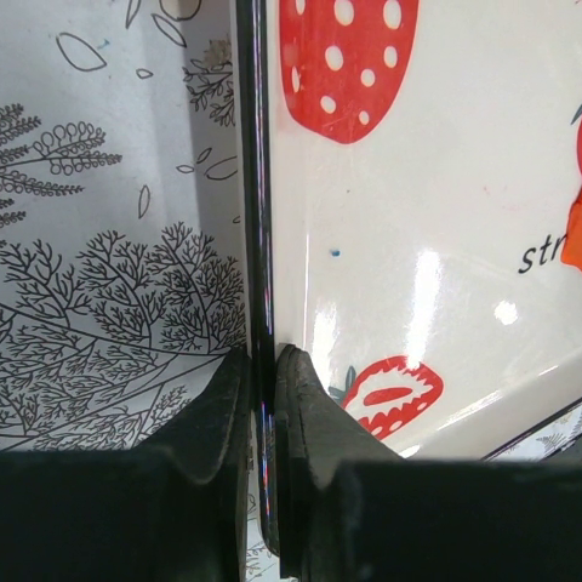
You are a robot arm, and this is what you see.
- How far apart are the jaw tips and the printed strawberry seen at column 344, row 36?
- ~3.4 inches.
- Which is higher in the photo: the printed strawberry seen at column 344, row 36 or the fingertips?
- The printed strawberry seen at column 344, row 36.
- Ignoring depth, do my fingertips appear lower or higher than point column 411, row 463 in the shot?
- Higher.
